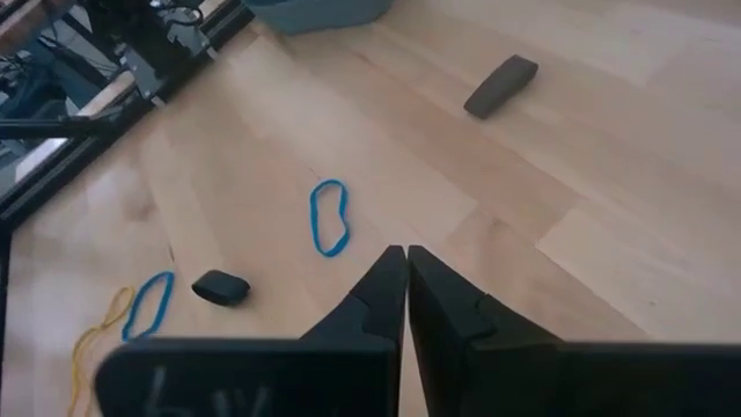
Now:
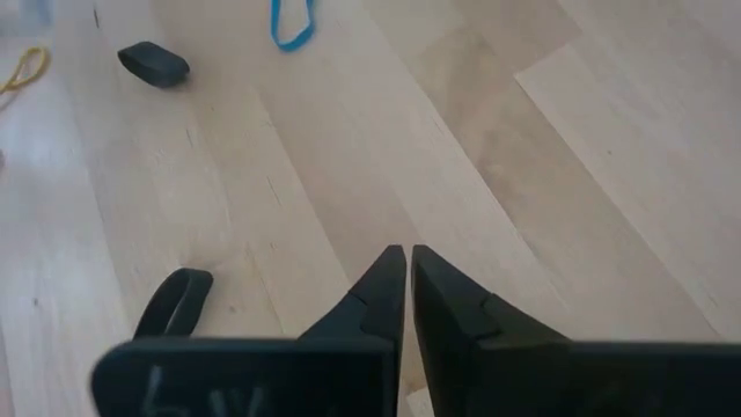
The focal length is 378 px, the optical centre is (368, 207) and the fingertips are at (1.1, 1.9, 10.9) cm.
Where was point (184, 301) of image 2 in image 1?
out of view
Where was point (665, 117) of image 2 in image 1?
[694, 261]
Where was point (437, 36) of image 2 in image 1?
[457, 222]
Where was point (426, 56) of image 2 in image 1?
[452, 240]
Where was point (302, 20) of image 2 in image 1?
[339, 229]
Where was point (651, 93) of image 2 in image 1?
[670, 240]
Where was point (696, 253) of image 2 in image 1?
out of view
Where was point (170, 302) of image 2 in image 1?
out of view
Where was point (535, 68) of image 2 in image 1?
[551, 234]
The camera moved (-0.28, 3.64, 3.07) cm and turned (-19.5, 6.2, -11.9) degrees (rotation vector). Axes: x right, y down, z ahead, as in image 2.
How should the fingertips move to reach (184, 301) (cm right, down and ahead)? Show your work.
In image 1: out of view, so can't triangulate
Depth ≈ 21.4 cm
Right of the camera = (x - centre x) · depth / focal length = (184 - 368) · 21.4 / 378 = -10.4 cm
Down from the camera = (y - centre y) · depth / focal length = (301 - 207) · 21.4 / 378 = 5.3 cm
From the fingertips = (right, down, depth) - fingertips = (-10.4, 5.3, 21.4) - (1.1, 1.9, 10.9) = (-11.5, 3.4, 10.5) cm
Would the fingertips close on that exact spot? no
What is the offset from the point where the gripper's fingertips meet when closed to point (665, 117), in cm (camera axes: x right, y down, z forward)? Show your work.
In image 1: (694, 261)
Lens distortion: small
Without the rotation = (694, 261) rotated by (19.5, -6.2, 11.9) degrees = (621, 189)
Parallax in y = 189 - 117 = 72 px
Pixels from centre = 189 - 207 = -18 px
Depth = (focal length · move down - pixels from centre · move ahead) / parallax = (378 · 3.64 - (-18) · 3.07) / 72 = (1375.92 - (-55.26)) / 72 = 1431.18 / 72 = 19.9 cm
Right of the camera ≈ 15.8 cm
Down from the camera ≈ -4.8 cm
From the fingertips = (right, down, depth) - fingertips = (15.8, -4.8, 19.9) - (1.1, 1.9, 10.9) = (14.7, -6.7, 9.0) cm
Would the fingertips close on that exact spot? no
